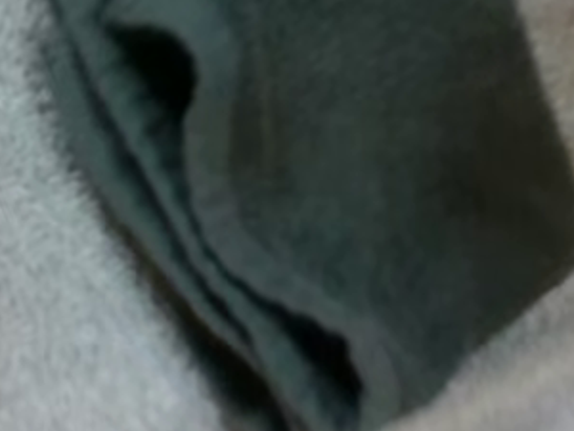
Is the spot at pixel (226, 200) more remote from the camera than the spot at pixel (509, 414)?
Nope.

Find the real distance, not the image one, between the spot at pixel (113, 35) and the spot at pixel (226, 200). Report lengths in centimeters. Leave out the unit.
4.9

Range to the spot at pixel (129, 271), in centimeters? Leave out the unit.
29.2

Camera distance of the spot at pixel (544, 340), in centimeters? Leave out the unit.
37.9

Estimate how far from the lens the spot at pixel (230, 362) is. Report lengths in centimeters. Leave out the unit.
30.6

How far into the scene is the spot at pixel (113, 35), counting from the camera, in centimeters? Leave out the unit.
29.2

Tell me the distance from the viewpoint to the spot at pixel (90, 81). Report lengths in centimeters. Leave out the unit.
29.1

